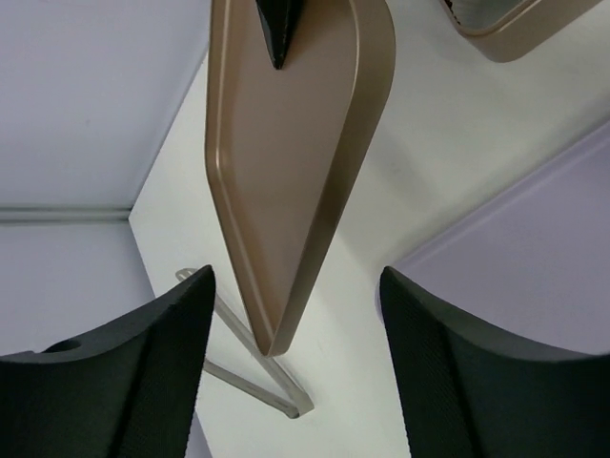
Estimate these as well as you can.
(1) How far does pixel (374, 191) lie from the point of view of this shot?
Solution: 13.7 inches
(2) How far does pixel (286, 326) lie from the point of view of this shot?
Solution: 7.1 inches
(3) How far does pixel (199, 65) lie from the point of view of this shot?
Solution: 22.3 inches
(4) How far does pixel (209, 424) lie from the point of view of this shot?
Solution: 22.4 inches
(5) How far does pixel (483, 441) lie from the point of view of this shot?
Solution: 2.8 inches
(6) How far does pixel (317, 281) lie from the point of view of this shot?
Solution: 15.8 inches
